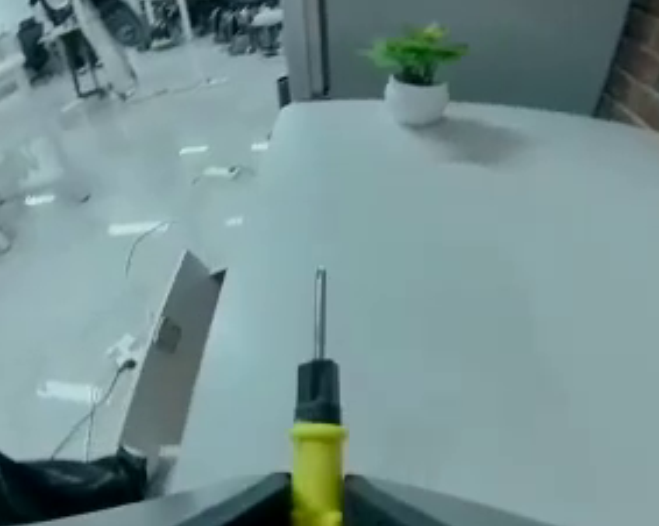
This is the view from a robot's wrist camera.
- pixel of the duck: not visible
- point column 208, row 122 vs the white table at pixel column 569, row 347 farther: point column 208, row 122
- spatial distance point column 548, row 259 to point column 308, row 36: 45 centimetres
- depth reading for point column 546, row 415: 15 centimetres
